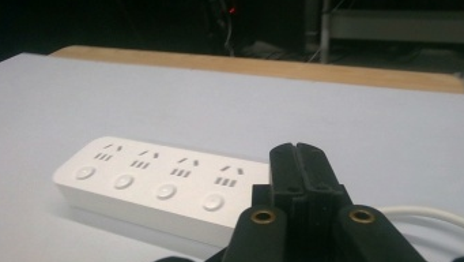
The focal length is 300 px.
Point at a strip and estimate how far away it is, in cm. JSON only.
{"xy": [158, 183], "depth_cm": 24.6}
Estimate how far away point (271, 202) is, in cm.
8.2
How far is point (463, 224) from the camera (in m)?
0.207
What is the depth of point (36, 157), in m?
0.335
